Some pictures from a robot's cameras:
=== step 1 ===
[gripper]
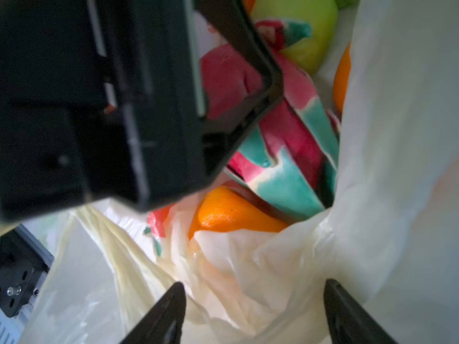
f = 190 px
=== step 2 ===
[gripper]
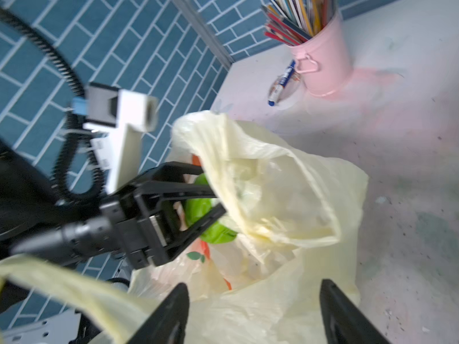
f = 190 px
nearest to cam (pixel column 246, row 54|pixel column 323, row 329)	Pixel column 323, row 329
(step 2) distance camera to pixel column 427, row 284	18 centimetres
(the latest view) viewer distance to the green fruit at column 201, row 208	18 centimetres
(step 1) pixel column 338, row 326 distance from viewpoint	7 centimetres
